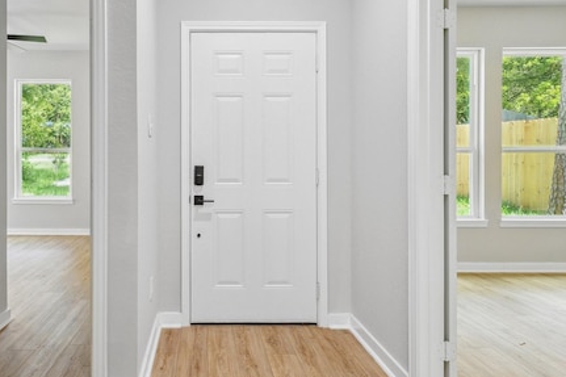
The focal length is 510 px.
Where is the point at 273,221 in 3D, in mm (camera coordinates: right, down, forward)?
(-64, 227, 3610)

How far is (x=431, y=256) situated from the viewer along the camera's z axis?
2413 millimetres

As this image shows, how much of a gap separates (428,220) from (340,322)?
147 cm

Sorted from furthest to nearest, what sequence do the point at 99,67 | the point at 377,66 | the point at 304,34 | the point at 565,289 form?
the point at 565,289 > the point at 304,34 > the point at 377,66 > the point at 99,67

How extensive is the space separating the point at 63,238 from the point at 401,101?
6.24 metres

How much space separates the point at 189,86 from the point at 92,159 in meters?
1.24

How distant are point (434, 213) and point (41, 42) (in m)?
5.92

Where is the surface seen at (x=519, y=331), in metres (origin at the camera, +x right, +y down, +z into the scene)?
(1.63, 0.98, 3.59)

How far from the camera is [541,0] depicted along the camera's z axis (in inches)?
198

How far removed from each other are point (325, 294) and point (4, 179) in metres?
2.34

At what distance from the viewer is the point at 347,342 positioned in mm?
3327

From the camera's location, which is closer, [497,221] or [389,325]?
[389,325]

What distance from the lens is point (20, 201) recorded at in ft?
25.2

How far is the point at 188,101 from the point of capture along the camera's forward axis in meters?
3.50

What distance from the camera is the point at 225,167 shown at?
3.57 m

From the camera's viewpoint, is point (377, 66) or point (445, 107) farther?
point (377, 66)

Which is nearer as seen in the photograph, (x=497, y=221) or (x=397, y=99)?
(x=397, y=99)

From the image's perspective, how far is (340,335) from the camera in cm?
345

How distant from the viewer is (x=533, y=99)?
5.37m

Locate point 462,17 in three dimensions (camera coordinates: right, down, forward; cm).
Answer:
(185, -176, 519)

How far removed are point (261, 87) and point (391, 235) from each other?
1435 millimetres

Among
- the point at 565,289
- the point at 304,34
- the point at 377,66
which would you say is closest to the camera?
the point at 377,66

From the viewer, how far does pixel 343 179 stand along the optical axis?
359 cm
